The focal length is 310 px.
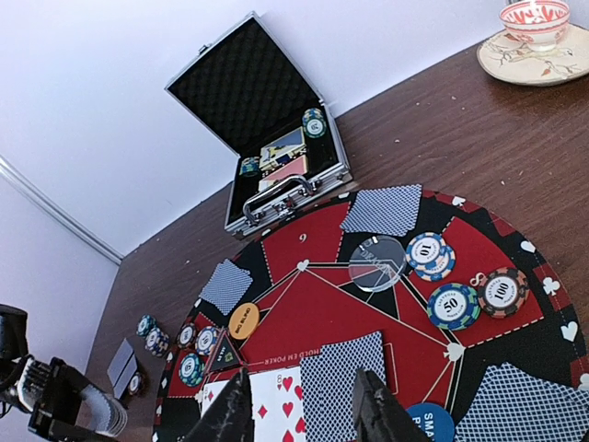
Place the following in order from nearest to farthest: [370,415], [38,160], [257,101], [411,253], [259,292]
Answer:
[370,415]
[411,253]
[259,292]
[257,101]
[38,160]

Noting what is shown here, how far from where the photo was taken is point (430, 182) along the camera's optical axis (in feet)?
1.086

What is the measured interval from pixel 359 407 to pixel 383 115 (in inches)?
18.09

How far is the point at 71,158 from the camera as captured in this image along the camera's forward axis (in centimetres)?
60.9

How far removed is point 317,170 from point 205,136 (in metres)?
0.295

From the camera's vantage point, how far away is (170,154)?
624 mm

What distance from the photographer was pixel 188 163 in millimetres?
641

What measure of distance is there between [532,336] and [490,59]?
15.64 inches

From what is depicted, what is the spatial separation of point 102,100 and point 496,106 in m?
0.695

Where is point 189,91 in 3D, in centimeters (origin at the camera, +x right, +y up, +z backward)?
(-19.3, 22.2, -49.5)

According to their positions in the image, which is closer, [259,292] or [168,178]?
[259,292]

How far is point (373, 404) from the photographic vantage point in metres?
0.072

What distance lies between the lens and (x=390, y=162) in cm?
39.2

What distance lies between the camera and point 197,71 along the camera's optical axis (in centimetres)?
46.8

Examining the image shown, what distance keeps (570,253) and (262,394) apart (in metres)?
0.313

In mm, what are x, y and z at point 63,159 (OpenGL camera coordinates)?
(-580, 144, -608)

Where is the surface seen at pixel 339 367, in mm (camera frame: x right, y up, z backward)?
(36, -134, -257)

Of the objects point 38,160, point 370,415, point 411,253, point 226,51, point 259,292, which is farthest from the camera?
point 38,160

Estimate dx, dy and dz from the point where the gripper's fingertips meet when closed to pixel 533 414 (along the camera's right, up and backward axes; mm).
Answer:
(157, -78, -48)

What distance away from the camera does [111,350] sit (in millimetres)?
526

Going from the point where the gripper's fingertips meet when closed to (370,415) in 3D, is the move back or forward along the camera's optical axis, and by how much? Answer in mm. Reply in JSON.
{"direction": "back", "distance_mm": 18}

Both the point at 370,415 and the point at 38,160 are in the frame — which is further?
the point at 38,160

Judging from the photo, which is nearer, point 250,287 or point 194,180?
point 250,287

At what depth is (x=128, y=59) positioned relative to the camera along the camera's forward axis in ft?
1.562

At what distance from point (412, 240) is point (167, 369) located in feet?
1.223

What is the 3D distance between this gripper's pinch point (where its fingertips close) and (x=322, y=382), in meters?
0.188

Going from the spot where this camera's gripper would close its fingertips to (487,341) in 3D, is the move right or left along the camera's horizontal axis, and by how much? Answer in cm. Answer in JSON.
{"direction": "right", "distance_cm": 14.2}
